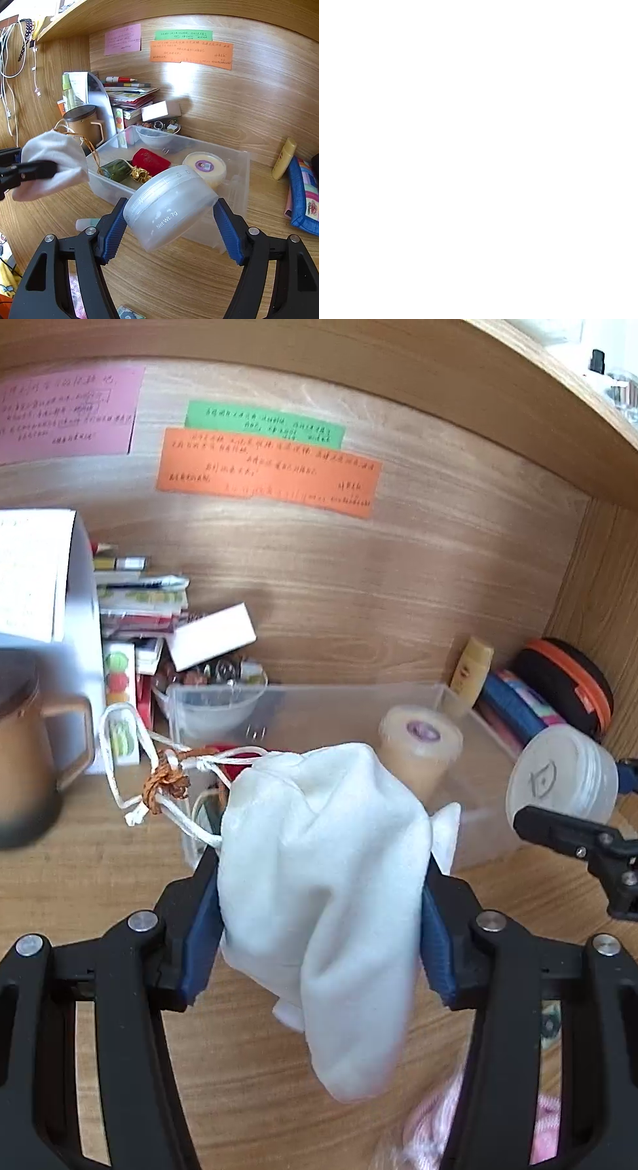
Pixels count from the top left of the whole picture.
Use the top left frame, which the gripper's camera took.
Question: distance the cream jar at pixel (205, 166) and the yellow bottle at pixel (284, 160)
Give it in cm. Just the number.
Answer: 20.6

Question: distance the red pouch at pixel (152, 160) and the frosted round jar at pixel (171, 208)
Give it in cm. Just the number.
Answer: 24.1

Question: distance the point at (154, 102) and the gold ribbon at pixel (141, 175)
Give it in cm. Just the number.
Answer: 23.0

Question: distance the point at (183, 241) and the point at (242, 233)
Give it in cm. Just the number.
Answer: 15.9

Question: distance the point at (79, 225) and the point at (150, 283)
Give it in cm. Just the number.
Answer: 14.4

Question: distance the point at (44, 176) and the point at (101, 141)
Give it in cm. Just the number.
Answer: 24.0

